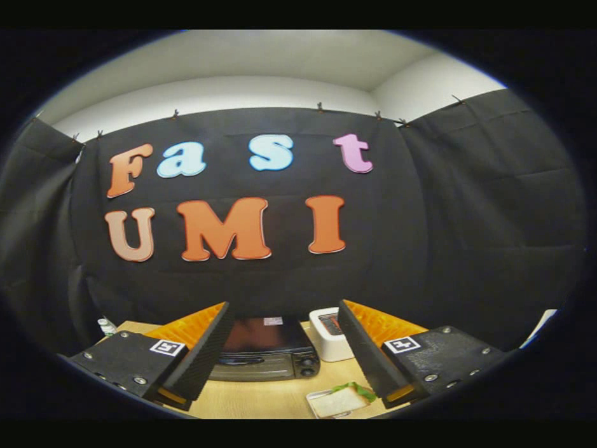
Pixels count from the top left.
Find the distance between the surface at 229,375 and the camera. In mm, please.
338
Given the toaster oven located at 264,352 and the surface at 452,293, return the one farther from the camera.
surface at 452,293
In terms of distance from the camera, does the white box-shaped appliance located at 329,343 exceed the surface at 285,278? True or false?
false
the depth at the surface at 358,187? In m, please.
0.91
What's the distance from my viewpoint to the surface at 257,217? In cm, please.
82
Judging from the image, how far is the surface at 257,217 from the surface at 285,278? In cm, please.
30
